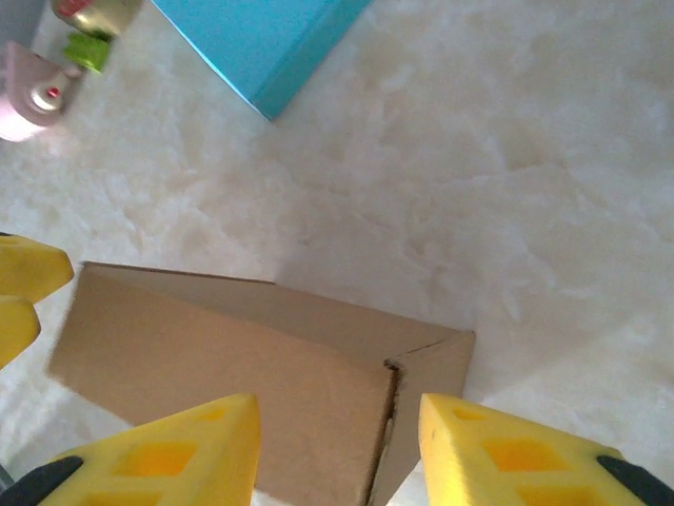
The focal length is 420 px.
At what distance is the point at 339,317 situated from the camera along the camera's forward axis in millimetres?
206

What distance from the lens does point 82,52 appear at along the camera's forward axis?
17.67 inches

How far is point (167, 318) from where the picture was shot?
160 millimetres

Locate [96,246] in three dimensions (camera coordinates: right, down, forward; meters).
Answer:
(-0.245, -0.012, 0.418)

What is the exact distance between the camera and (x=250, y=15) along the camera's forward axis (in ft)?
1.065

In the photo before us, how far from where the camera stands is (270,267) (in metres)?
0.324

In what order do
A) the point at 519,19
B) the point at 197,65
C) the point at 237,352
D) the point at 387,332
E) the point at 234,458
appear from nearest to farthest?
the point at 234,458 < the point at 237,352 < the point at 387,332 < the point at 519,19 < the point at 197,65

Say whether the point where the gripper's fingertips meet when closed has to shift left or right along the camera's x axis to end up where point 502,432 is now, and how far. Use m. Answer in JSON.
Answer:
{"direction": "right", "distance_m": 0.028}

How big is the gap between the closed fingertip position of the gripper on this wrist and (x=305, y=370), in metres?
0.043

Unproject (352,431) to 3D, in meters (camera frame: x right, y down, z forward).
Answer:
(0.005, 0.053, 0.125)

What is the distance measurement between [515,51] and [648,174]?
0.110 meters

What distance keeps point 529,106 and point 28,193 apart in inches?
21.03

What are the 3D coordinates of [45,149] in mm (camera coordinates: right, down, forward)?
(-341, -127, 479)

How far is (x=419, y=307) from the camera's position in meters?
0.270

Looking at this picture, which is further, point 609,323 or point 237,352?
point 609,323

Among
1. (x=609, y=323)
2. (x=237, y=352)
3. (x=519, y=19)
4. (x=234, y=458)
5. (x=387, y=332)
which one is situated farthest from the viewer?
(x=519, y=19)

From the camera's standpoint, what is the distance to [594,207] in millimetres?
233

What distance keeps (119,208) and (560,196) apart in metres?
0.386

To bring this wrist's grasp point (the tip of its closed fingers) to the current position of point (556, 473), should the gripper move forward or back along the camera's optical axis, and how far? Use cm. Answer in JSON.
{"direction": "back", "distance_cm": 3.4}

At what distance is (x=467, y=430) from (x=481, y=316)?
0.632ft

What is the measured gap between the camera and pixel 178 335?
157 mm

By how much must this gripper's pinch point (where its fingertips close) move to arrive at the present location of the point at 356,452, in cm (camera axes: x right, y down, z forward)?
(0.5, 2.3, 3.1)

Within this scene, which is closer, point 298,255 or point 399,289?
point 399,289

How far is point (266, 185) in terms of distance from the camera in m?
0.334

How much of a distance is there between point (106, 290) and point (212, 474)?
0.458 ft

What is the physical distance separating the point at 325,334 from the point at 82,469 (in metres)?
0.099

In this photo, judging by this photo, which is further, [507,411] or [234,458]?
[507,411]
